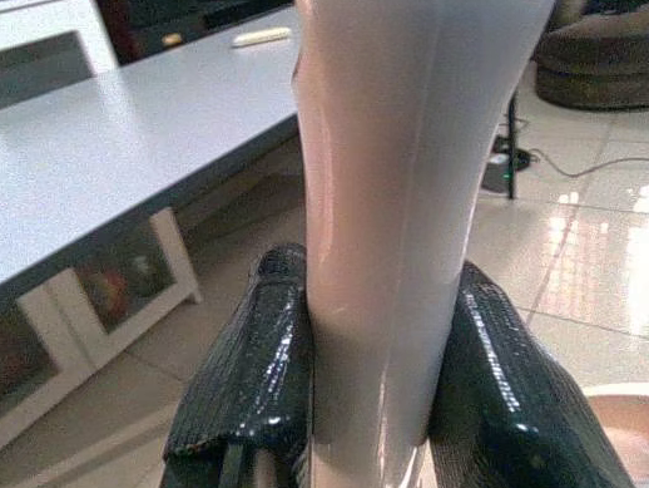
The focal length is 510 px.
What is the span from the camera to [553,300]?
44.51 inches

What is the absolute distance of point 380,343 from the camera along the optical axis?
0.067 metres

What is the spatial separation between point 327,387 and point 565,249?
1336 millimetres

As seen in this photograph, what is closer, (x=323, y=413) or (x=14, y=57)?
(x=323, y=413)

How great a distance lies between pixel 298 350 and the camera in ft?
0.219

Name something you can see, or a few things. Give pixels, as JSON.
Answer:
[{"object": "handle", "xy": [400, 173]}]

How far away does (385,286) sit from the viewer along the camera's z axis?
0.203 ft

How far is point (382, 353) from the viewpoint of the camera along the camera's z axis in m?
0.067

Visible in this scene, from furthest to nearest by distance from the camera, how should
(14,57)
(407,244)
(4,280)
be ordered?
(14,57) > (4,280) > (407,244)

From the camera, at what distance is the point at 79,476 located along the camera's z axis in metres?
0.958

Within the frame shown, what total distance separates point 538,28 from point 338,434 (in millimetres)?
63

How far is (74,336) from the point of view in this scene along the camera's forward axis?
3.596 ft

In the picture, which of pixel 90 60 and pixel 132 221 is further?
pixel 90 60

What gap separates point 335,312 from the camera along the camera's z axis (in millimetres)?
66

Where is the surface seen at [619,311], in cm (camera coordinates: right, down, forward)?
(61.2, 14.0, 106.6)

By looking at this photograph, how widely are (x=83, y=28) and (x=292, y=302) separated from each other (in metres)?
1.131

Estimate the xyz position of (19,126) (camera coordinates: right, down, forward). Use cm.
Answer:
(-46.4, -17.9, 76.3)

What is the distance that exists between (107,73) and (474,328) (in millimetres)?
1117
